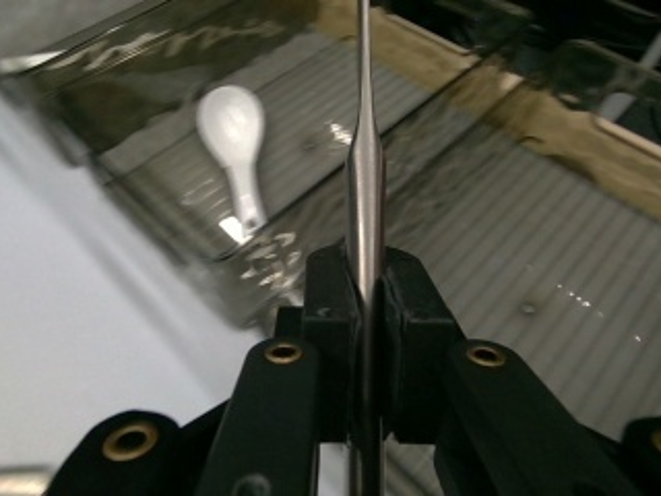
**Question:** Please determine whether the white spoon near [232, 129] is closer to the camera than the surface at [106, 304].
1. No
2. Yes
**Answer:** 1. No

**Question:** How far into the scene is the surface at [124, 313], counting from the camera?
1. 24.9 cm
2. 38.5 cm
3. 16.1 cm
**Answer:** 1. 24.9 cm

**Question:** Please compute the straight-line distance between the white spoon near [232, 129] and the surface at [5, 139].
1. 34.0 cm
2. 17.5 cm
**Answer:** 2. 17.5 cm

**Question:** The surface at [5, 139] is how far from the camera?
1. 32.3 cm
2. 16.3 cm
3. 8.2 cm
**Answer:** 1. 32.3 cm

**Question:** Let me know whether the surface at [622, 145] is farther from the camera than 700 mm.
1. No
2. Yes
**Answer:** 1. No

